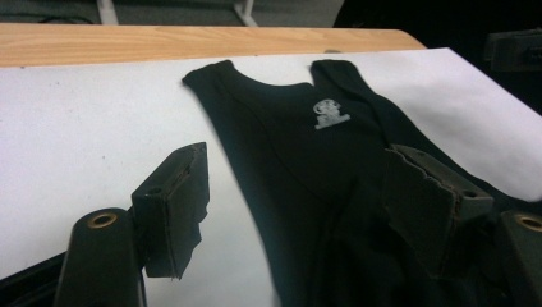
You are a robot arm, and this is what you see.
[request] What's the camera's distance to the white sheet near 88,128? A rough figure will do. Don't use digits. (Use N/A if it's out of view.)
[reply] Nineteen centimetres.
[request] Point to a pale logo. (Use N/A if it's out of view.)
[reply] 331,114
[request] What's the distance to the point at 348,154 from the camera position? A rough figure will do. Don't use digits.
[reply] Twenty-four centimetres.
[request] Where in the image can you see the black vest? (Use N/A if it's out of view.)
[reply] 301,166
